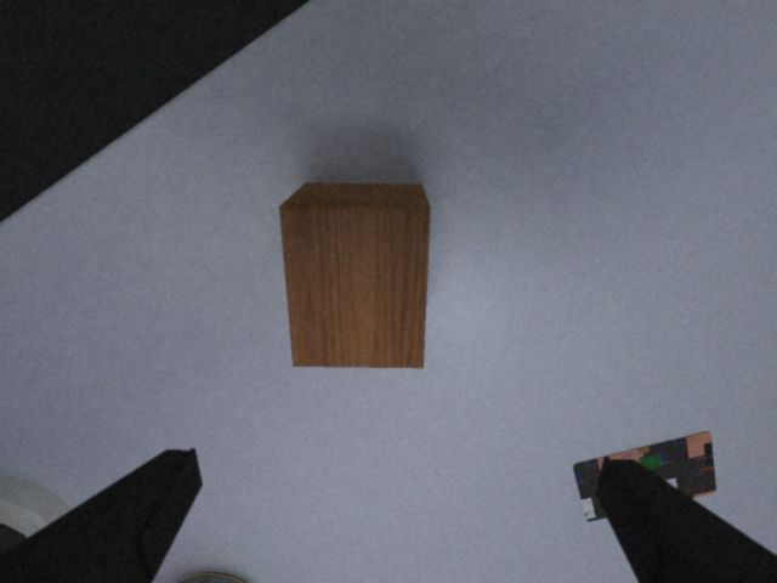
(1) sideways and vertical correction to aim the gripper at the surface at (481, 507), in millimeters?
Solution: right 57, down 176
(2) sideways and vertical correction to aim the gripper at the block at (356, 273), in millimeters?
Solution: left 18, up 16
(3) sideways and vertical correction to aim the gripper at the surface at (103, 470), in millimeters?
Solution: left 195, down 147
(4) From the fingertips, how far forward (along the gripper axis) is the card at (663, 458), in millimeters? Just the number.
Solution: 148
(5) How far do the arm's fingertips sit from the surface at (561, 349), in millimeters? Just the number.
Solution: 183
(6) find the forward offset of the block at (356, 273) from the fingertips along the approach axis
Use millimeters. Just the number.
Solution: 89
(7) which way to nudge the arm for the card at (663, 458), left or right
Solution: right
